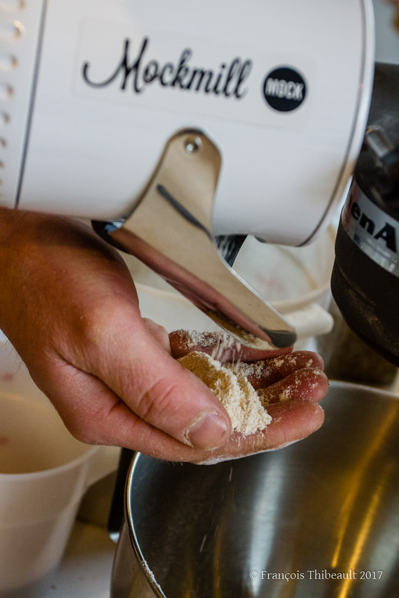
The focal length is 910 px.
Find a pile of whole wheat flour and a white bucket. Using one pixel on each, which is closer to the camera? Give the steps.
Pile of whole wheat flour: at (229, 392), depth ≈ 50.7 cm
White bucket: at (263, 274), depth ≈ 77.8 cm
Comparison: 50.7 < 77.8
Closer to the camera: pile of whole wheat flour
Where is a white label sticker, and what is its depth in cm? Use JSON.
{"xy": [192, 74], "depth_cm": 36.2}
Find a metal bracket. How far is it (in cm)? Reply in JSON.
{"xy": [194, 243], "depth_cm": 39.4}
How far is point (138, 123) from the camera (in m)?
0.365
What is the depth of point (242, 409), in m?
0.500
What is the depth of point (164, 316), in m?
0.649
